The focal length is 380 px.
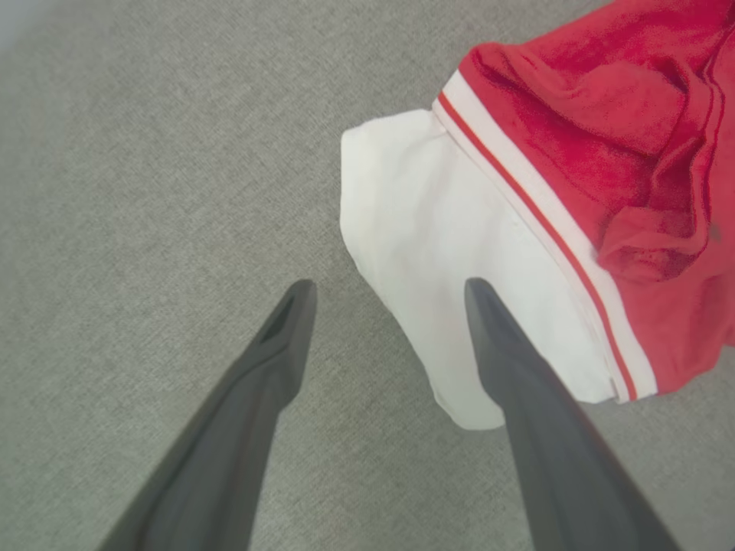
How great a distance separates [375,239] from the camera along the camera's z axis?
0.560 feet

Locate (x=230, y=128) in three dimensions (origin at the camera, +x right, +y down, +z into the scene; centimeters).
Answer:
(-7.0, -7.6, 19.6)

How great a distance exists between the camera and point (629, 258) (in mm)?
150

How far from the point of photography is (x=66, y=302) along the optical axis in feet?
0.654

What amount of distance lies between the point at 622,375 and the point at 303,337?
14.6 cm

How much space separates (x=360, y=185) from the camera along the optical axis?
0.575ft

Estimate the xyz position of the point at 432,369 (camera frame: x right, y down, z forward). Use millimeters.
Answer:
(29, 41, 165)

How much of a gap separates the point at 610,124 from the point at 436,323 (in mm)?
114

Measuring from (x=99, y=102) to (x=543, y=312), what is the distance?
25.9cm

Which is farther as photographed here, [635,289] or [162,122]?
[162,122]

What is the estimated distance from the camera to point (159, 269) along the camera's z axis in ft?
0.631

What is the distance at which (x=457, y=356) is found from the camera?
0.539 ft

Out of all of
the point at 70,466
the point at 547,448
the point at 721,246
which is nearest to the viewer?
the point at 547,448

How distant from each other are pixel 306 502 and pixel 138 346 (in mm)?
107

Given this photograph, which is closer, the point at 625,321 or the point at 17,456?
the point at 625,321

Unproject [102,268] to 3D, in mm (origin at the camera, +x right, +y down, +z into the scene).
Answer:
(-132, -3, 198)

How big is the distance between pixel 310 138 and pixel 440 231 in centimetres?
8.1

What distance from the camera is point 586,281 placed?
0.156 meters

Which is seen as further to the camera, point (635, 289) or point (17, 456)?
point (17, 456)

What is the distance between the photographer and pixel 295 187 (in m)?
0.186

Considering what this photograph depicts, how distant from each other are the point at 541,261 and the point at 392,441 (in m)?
0.105

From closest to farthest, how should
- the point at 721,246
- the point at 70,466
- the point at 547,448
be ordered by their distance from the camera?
the point at 547,448 → the point at 721,246 → the point at 70,466

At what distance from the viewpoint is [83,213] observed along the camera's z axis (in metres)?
0.205
